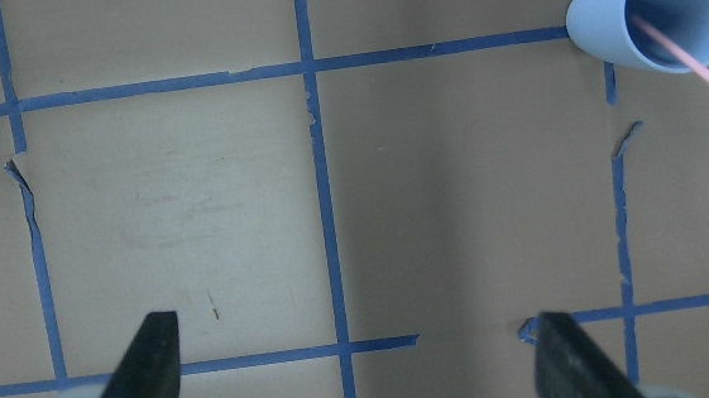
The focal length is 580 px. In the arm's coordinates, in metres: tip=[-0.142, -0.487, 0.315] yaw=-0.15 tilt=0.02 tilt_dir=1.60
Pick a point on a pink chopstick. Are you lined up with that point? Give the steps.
Pink chopstick: pixel (674, 49)
Spot straight below the gripper: (324, 151)
Error right in the image ≈ 0.240 m
Error up in the image ≈ 0.079 m
Image right, in the arm's axes = (cos(yaw), sin(yaw)) = (cos(-0.15), sin(-0.15)) = (0.989, -0.149)
Image up, in the arm's axes = (-sin(yaw), cos(yaw)) = (0.149, 0.989)
Move = error right × image right + error up × image up = 0.240 × (0.989, -0.149) + 0.079 × (0.149, 0.989) = (0.249, 0.042) m
Goal = tip + move = (-0.142, -0.487) + (0.249, 0.042) = (0.107, -0.445) m
Distance to move = √(0.249² + 0.042²) = 0.253 m
Lined up (within 0.02 m)? 0.253 ≥ 0.02, so no
